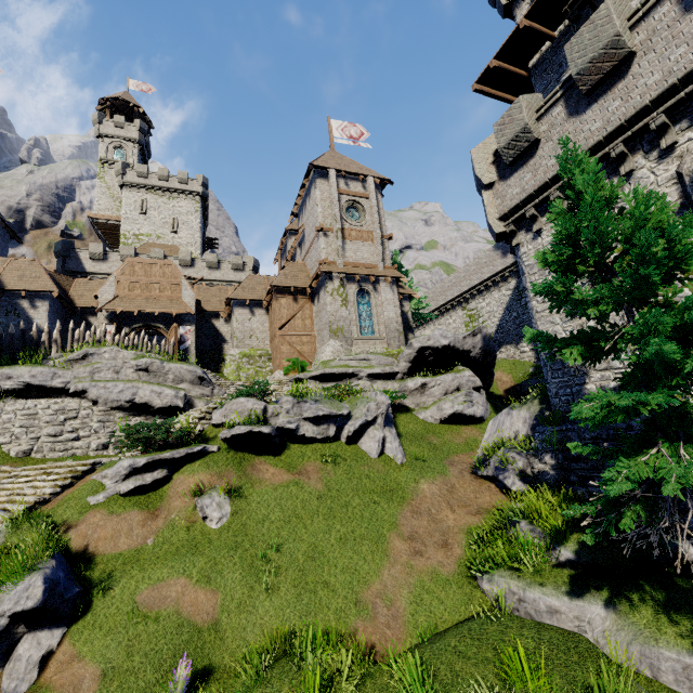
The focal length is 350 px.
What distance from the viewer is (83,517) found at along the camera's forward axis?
10.0 m

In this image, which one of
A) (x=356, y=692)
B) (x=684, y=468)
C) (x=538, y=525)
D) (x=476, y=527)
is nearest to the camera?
(x=684, y=468)

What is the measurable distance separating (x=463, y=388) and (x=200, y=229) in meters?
45.0

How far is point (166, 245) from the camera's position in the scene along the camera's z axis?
4722 cm

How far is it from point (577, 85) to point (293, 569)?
1649 cm

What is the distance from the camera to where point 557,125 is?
11594 mm

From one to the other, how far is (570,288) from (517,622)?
24.0ft

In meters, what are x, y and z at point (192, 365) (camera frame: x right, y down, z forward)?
(-8.54, 1.05, 19.19)

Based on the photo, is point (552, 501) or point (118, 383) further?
point (118, 383)

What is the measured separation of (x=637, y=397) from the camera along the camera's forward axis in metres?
5.20

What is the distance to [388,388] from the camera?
21797 mm

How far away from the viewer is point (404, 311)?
30781mm

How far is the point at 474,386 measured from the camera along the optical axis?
20.5 meters

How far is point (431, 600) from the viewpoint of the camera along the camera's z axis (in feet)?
29.7

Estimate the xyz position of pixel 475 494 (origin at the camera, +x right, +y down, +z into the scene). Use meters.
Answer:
(4.83, 5.52, 12.93)

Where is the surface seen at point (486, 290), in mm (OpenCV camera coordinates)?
(13228, -5261, 32688)

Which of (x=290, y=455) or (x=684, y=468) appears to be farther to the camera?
(x=290, y=455)

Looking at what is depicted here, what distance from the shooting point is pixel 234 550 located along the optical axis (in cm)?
969

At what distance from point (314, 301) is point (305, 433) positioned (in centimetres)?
1536

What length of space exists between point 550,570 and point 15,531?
44.4 feet

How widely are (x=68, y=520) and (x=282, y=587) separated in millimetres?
6390

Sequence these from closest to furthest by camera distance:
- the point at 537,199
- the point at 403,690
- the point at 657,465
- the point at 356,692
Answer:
the point at 657,465
the point at 403,690
the point at 356,692
the point at 537,199

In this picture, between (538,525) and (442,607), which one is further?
(538,525)
